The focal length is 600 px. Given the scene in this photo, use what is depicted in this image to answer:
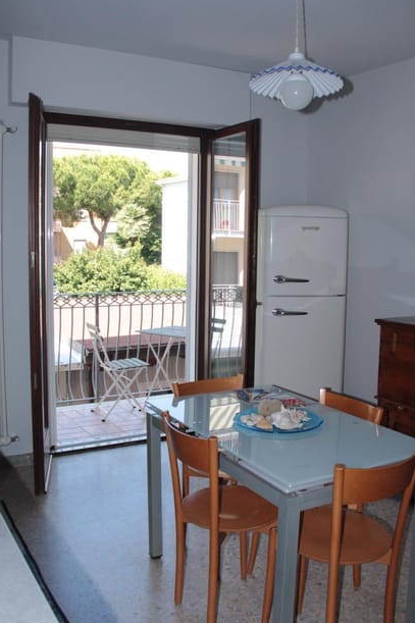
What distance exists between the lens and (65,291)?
9280mm

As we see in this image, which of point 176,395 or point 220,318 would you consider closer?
point 176,395

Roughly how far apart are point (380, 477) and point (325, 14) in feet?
7.80

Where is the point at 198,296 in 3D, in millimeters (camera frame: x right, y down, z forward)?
(-71, -118, 4605)

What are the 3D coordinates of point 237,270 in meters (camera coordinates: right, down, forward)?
(0.22, -0.30, 4.37)

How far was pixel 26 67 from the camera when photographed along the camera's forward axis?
11.7 ft

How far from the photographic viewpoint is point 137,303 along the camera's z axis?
777cm

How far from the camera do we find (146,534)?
3.04 m

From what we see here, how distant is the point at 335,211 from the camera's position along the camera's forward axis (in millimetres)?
4223

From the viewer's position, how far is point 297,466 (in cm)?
196

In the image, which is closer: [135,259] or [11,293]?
[11,293]

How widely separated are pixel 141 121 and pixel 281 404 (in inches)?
100

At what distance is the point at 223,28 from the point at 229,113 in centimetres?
99

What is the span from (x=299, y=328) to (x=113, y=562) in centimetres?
210

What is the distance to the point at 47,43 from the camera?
360 centimetres

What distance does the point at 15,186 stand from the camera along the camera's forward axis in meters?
3.78

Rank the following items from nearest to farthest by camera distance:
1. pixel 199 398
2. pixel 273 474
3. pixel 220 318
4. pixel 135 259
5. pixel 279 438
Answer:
pixel 273 474, pixel 279 438, pixel 199 398, pixel 220 318, pixel 135 259

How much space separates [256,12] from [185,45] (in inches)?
27.1

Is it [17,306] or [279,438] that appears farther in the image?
[17,306]

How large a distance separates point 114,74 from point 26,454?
2.56m

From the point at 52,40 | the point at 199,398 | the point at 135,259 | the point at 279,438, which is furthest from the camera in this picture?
the point at 135,259

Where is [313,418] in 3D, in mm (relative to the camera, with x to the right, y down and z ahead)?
(430, 434, 2424)

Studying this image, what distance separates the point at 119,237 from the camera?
33.8 feet
